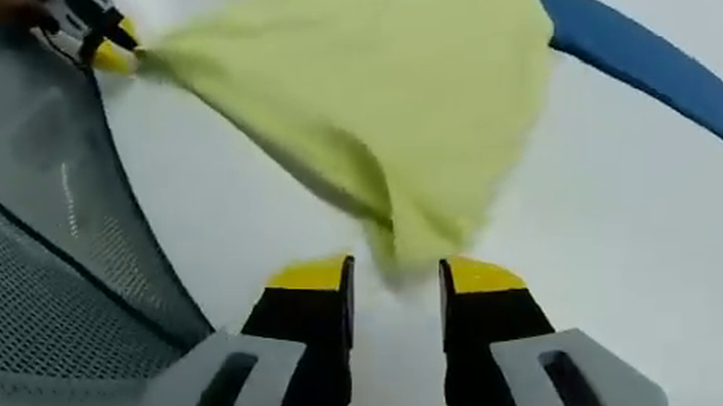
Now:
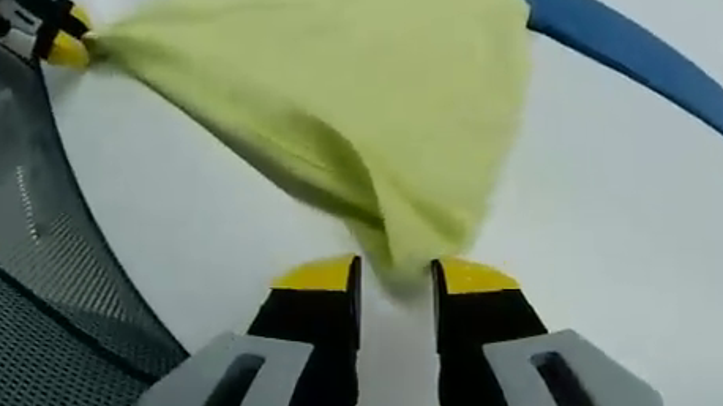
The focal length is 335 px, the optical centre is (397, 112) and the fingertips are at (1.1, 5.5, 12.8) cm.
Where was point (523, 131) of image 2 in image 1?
[532, 147]
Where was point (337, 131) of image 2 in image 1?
[361, 142]
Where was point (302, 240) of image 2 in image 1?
[322, 239]
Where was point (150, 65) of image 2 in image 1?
[198, 76]
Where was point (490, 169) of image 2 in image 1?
[493, 182]
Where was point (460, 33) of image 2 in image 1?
[483, 53]
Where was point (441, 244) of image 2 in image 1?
[442, 248]
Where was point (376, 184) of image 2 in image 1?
[391, 190]
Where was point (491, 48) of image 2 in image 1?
[512, 66]
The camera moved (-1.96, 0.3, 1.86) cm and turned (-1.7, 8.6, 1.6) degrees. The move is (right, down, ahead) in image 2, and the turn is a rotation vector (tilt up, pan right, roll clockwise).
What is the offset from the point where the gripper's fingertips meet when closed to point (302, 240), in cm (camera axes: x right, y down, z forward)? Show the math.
Match in image 1: (322, 239)
Lens distortion: small
Corrected for the turn = (322, 239) rotated by (1.7, -8.6, -1.6) degrees = (272, 236)
Shift in x = 272 - 302 = -30 px
Pixels from centre = 272 - 397 = -125 px
Depth = (focal length * move right - pixels from centre * move ahead) / shift = (335 * (-1.96) - (-125) * 1.86) / (-30) = (-656.6 - (-232.5)) / (-30) = -424.1 / (-30) = 14.1 cm
Right of the camera: about -4.4 cm
Down from the camera: about 5.9 cm
From the fingertips = (right, down, depth) - fingertips = (-4.4, 5.9, 14.1) - (1.1, 5.5, 12.8) = (-5.5, 0.4, 1.3) cm
Would closing now pinch that exact spot? no
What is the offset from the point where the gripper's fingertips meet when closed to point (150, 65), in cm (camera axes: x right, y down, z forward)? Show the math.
Match in image 1: (198, 76)
Lens distortion: too large to triangulate
Estimated depth: about 20.9 cm
Right of the camera: about -19.4 cm
Down from the camera: about -3.6 cm
From the fingertips = (right, down, depth) - fingertips = (-19.4, -3.6, 20.9) - (1.1, 5.5, 12.8) = (-20.5, -9.1, 8.1) cm
Would closing now pinch that exact spot? no
